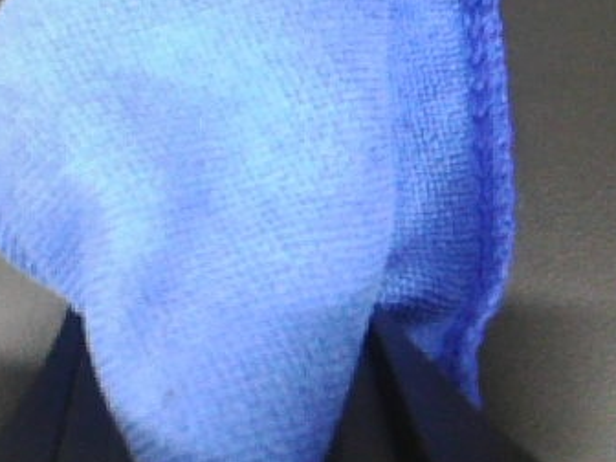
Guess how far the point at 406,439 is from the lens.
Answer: 89 mm
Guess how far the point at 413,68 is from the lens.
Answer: 126 mm
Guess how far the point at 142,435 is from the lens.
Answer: 87 mm
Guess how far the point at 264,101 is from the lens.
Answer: 101 mm
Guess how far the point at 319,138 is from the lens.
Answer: 102 mm
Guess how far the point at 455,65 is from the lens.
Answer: 129 mm
